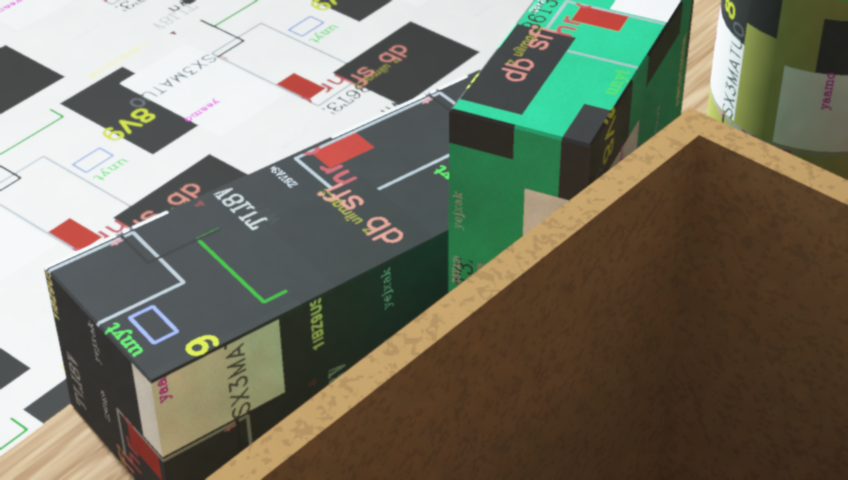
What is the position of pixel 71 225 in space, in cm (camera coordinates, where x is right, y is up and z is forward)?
(-40.5, 1.7, 192.1)

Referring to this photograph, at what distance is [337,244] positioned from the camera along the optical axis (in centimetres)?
57.4

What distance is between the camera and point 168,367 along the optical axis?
52.9 centimetres

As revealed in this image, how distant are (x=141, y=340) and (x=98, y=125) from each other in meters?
1.573

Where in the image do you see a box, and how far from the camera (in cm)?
(256, 292), 55.6 cm

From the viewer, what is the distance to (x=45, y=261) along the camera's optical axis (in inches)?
73.74

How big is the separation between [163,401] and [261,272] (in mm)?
58

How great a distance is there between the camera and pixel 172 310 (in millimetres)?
549

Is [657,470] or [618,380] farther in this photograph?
[657,470]

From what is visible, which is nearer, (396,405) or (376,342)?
(396,405)

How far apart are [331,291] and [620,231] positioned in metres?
0.145

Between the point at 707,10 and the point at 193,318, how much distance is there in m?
0.369

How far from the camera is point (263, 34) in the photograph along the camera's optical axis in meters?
2.225

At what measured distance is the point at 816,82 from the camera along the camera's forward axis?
22.41 inches

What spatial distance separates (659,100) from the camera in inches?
19.87

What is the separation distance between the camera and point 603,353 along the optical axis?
18.29 inches

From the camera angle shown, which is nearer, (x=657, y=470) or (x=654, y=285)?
(x=654, y=285)

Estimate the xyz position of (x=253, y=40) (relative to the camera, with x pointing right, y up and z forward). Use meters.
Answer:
(-0.226, 0.264, 2.214)
